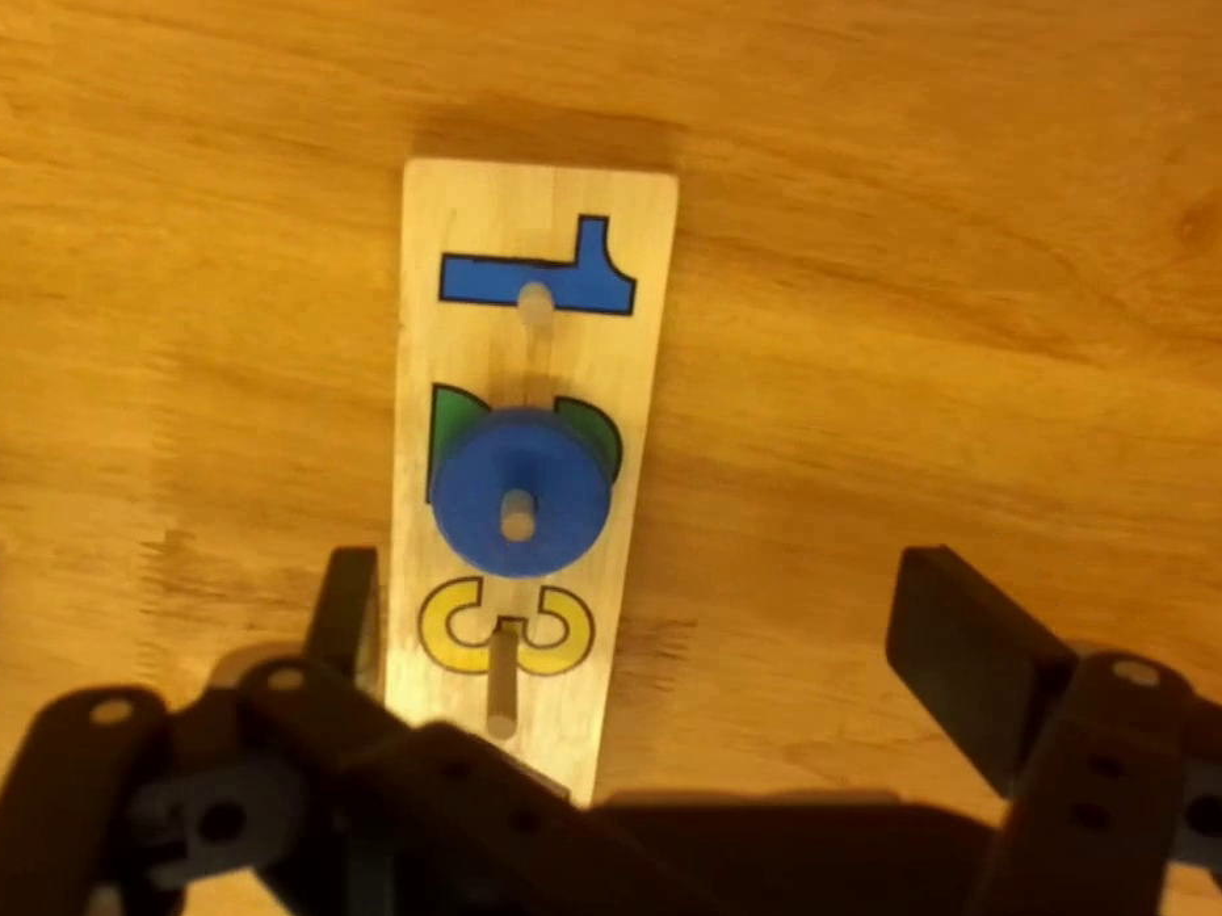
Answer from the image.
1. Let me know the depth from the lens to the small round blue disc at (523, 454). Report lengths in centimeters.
19.7 centimeters
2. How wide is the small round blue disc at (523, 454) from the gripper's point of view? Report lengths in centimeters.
3.6 centimeters
